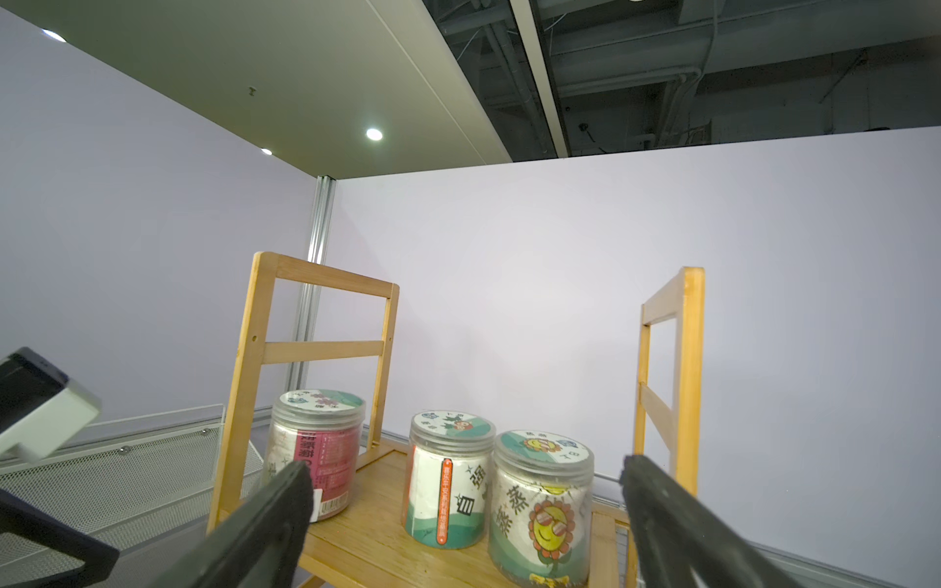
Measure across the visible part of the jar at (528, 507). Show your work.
True span ≈ 7.9 cm
Edges: (490, 506), (591, 511)
Apparent span = √((591 - 490)² + (511 - 506)²) = 101 px
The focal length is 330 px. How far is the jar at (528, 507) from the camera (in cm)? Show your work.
Depth = focal length × true span / apparent span = 330 × 7.9 / 101 = 25.8 cm
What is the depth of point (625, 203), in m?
0.566
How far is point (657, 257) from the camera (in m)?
0.539
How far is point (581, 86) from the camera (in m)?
2.366
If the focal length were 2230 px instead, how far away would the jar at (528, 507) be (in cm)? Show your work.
Depth = focal length × true span / apparent span = 2230 × 7.9 / 101 = 174.4 cm
